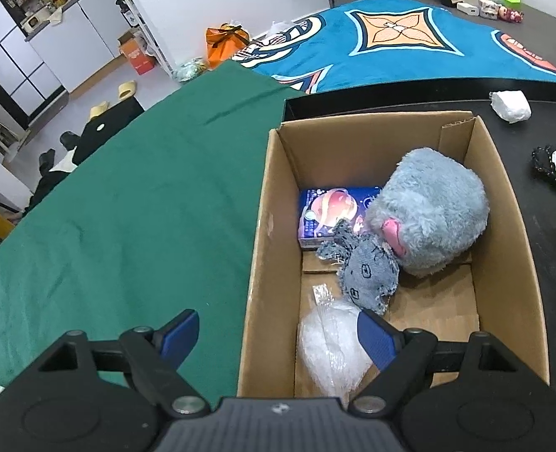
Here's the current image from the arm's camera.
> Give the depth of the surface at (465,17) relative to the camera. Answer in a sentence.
From the viewpoint of this photo, the surface at (465,17) is 18.9 inches away.
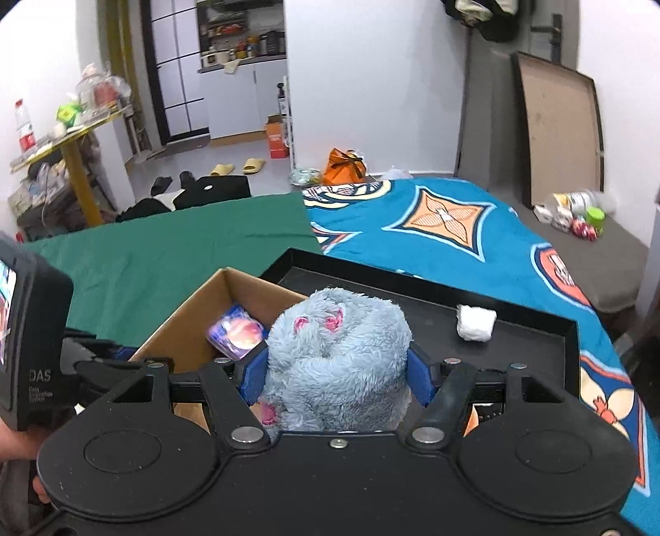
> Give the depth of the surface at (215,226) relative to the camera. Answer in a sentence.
From the viewpoint of this photo, the surface at (215,226) is 22.6 inches away.
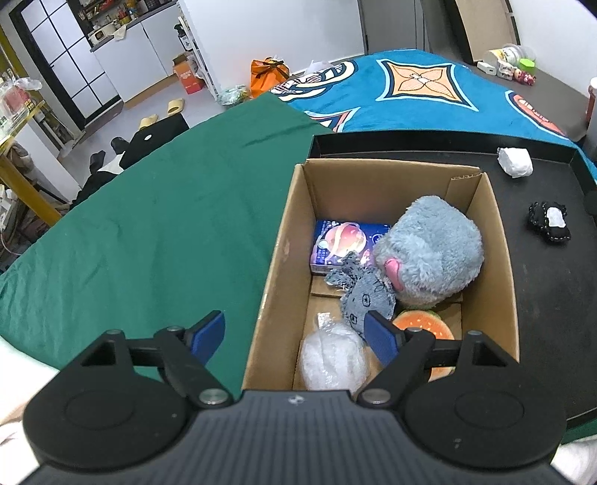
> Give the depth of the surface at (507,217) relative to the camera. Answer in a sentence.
From the viewpoint of this photo, the surface at (507,217) is 9.7 inches away.
